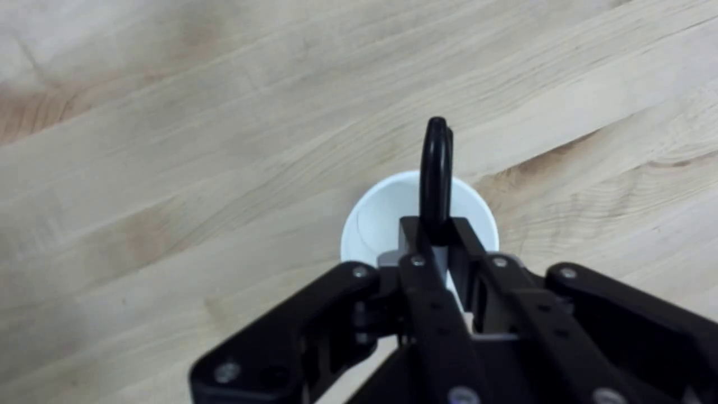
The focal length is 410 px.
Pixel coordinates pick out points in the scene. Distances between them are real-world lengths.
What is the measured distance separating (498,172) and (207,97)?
0.236m

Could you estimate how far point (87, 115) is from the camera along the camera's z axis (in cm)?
30.9

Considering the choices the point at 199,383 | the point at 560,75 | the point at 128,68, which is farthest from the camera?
the point at 560,75

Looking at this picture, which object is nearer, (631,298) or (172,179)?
(631,298)

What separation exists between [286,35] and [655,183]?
12.70 inches

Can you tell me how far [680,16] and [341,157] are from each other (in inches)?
11.53

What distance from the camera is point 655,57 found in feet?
1.085

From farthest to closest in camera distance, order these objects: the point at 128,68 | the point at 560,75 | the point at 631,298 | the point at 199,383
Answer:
the point at 560,75 > the point at 128,68 > the point at 631,298 > the point at 199,383

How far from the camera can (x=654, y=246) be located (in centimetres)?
35.0

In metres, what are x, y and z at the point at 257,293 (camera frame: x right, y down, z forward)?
(-0.085, 0.073, 0.334)

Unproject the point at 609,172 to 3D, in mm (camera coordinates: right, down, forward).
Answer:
(204, -25, 340)

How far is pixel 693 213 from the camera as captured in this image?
34.9 cm

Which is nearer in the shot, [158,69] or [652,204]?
[158,69]

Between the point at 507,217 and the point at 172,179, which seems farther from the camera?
the point at 507,217

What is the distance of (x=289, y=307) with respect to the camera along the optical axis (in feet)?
0.341

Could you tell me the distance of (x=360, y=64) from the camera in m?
0.317

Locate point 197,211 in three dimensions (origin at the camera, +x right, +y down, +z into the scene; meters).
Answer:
(-0.129, 0.007, 0.323)

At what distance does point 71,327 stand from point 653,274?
484 millimetres

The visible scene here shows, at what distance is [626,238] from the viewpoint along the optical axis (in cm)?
34.8

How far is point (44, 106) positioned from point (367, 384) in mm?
342

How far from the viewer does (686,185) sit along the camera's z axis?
34.5 cm

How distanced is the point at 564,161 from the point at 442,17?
15.1 cm

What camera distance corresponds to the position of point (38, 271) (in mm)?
321
